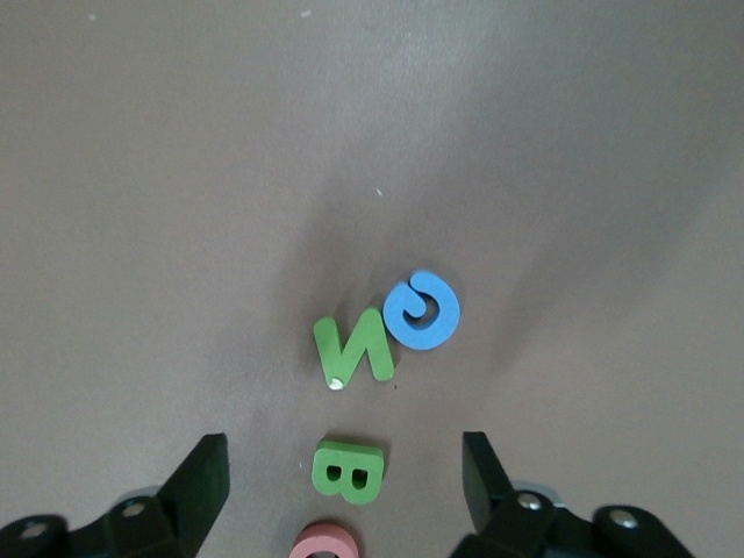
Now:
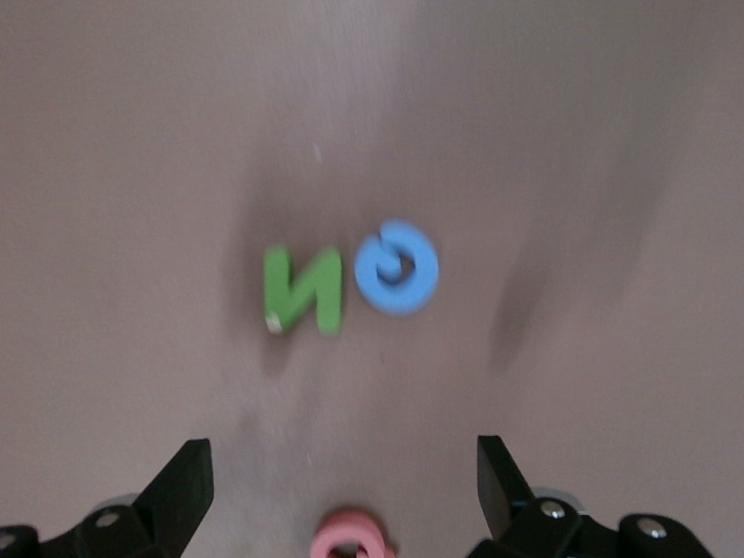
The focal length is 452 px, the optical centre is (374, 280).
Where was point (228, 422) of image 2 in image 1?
[238, 418]
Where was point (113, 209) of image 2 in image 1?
[179, 204]
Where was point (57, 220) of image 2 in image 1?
[126, 204]
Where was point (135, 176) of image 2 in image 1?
[206, 179]
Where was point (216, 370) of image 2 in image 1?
[238, 367]
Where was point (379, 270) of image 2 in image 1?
[406, 310]
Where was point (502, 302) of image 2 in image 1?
[510, 356]
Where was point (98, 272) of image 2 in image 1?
[151, 257]
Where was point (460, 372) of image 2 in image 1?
[460, 412]
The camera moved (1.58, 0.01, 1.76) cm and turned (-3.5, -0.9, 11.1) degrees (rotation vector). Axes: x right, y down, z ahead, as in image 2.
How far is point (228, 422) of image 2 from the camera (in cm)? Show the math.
Match in image 1: (238, 418)
Lens distortion: small
With the camera's turn undone = (238, 418) rotated by (3.5, 0.9, -11.1) degrees = (274, 410)
Disparity in x = 274 - 228 = 46 px
Pixels from centre = 274 - 374 = -100 px
Depth = (focal length · move right - pixels from centre · move ahead) / disparity = (452 · 1.58 - (-100) · 1.76) / 46 = (714.16 - (-176)) / 46 = 890.16 / 46 = 19.4 cm
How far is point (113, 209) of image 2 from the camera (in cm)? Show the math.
Match in image 1: (179, 204)
Lens distortion: small
With the camera's turn undone = (179, 204) rotated by (3.5, 0.9, -11.1) degrees = (172, 215)
Disparity in x = 172 - 113 = 59 px
Pixels from centre = 172 - 374 = -202 px
Depth = (focal length · move right - pixels from centre · move ahead) / disparity = (452 · 1.58 - (-202) · 1.76) / 59 = (714.16 - (-355.52)) / 59 = 1069.68 / 59 = 18.1 cm
